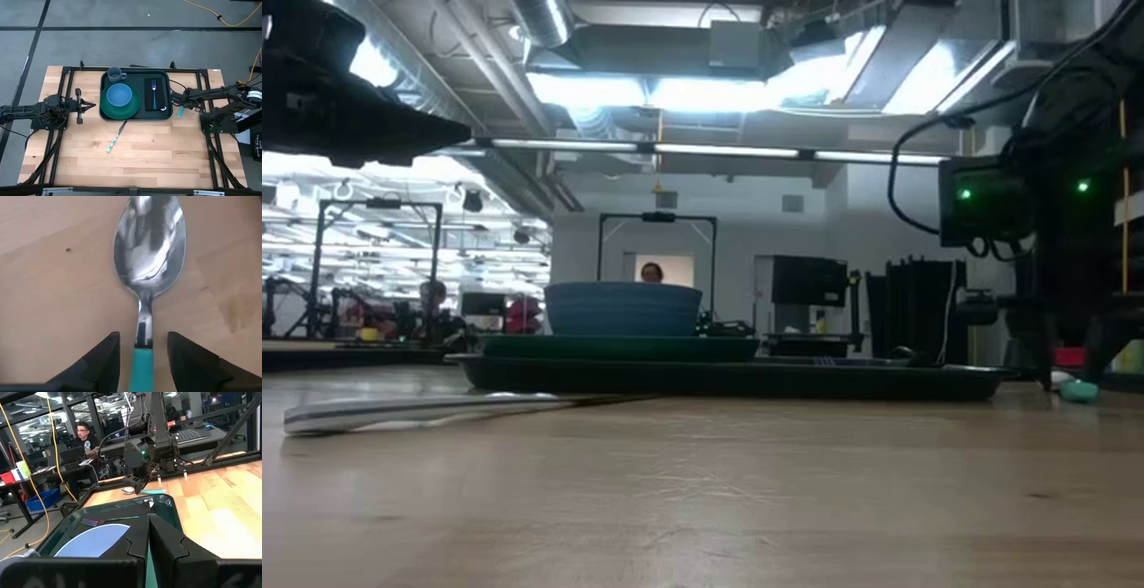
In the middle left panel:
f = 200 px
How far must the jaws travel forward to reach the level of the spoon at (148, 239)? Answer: Around 0.018 meters to go.
